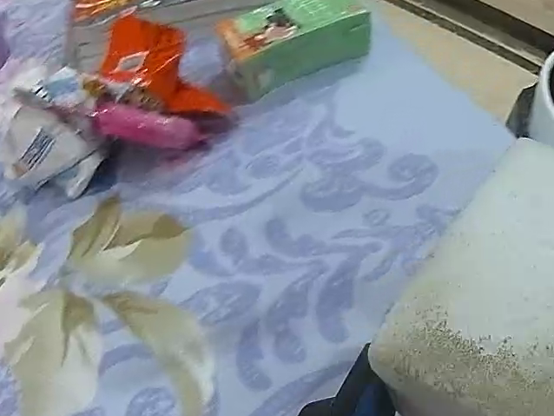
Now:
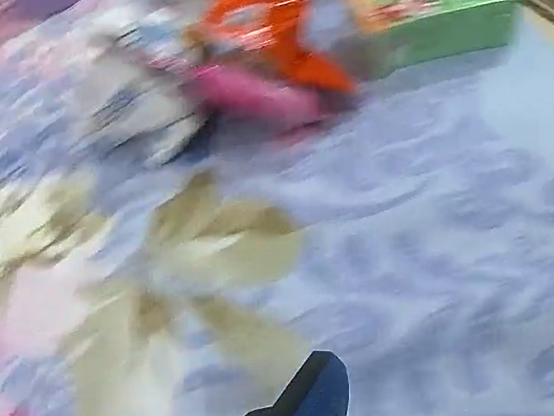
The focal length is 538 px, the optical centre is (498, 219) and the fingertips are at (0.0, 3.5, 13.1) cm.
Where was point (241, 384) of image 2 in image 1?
[148, 356]
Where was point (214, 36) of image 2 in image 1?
[109, 83]
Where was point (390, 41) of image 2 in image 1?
[257, 65]
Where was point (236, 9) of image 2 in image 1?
[125, 58]
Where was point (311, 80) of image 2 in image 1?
[191, 108]
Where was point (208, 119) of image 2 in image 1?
[111, 153]
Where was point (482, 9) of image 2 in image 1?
[336, 26]
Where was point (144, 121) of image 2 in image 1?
[59, 161]
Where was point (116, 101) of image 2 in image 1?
[36, 145]
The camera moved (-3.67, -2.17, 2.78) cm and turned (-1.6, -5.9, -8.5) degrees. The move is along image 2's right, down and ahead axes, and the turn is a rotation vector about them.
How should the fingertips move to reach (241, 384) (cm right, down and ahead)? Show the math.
Same point in image 1: (148, 356)
Lens distortion: significant, but it mostly cancels in the depth
Corrected for the turn = (148, 356) rotated by (1.6, 5.9, 8.5) degrees = (210, 287)
Parallax in y = 287 - 384 = -97 px
Pixels from centre = 287 - 219 = 68 px
Depth = (focal length * move down - pixels from centre * move ahead) / parallax = (538 * (-2.17) - 68 * 2.78) / (-97) = (-1167.46 - 189.04) / (-97) = -1356.5 / (-97) = 14.0 cm
Right of the camera: about -7.5 cm
Down from the camera: about 4.8 cm
Offset = (right, down, depth) - fingertips = (-7.5, 4.8, 14.0) - (0.0, 3.5, 13.1) = (-7.5, 1.3, 0.9) cm
Is that point where the fingertips would close? no
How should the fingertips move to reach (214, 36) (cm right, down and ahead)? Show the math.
Same point in image 1: (109, 83)
Lens distortion: too large to triangulate
Depth by eye: about 17.7 cm
Right of the camera: about -10.9 cm
Down from the camera: about -7.1 cm
Offset = (right, down, depth) - fingertips = (-10.9, -7.1, 17.7) - (0.0, 3.5, 13.1) = (-10.9, -10.6, 4.6) cm
Is that point where the fingertips would close? no
